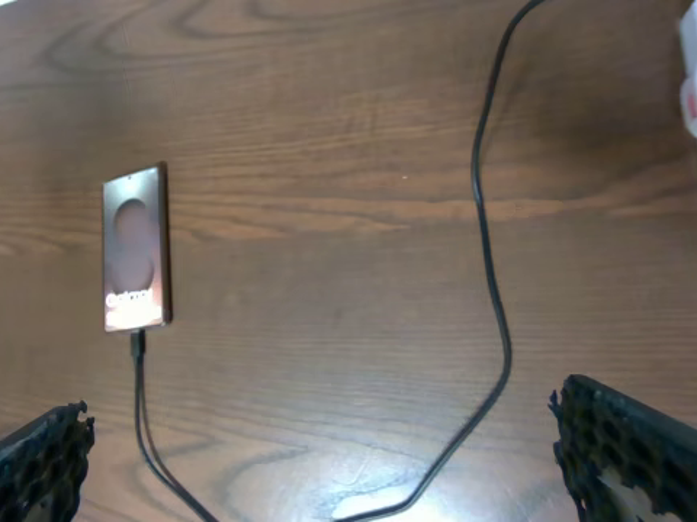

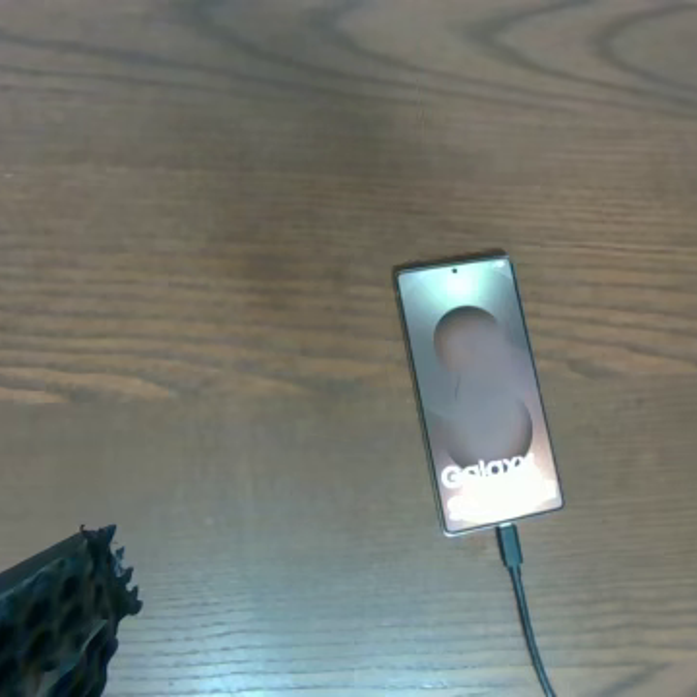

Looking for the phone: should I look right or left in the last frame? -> right
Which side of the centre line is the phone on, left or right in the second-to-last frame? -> left
